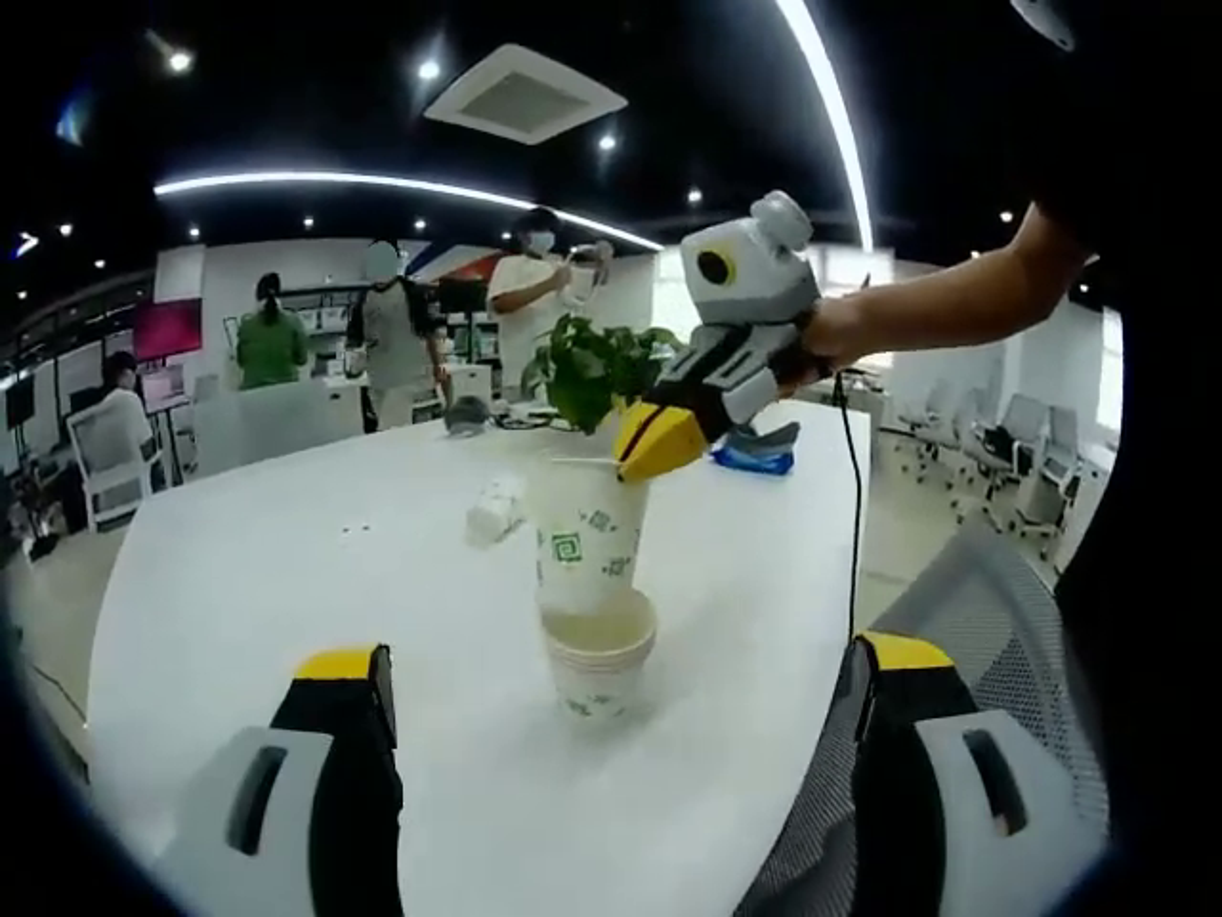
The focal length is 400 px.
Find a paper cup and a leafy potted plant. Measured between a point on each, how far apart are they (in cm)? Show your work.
Paper cup: pixel (587, 516), depth ~ 20.7 cm
Leafy potted plant: pixel (596, 371), depth ~ 79.3 cm
Difference in the image plane ~ 20.6 cm
Depth difference = 79.3 - 20.7 = 58.6 cm
Distance = sqrt(difference in the image plane**2 + depth difference**2) = sqrt(20.6**2 + 58.6**2) = 62.1 cm
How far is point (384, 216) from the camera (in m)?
3.966
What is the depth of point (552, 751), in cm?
22.3
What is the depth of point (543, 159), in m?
3.184
